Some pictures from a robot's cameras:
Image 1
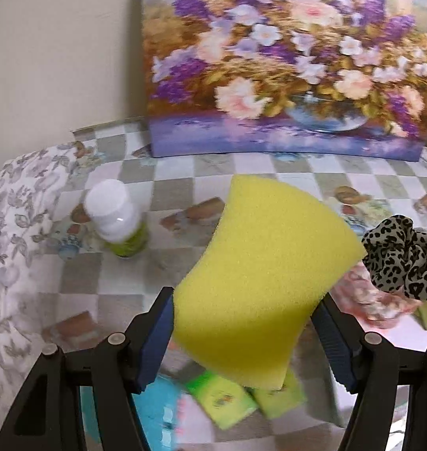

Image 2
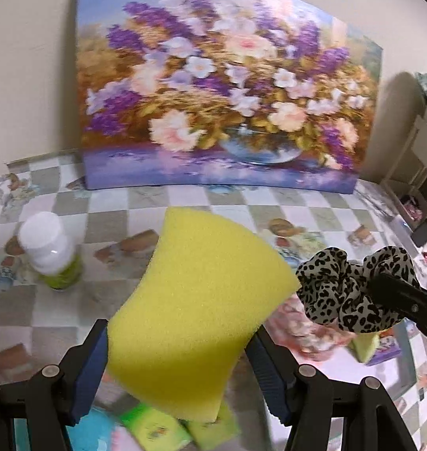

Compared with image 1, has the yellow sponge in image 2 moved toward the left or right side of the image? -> left
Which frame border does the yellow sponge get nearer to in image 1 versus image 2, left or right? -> right
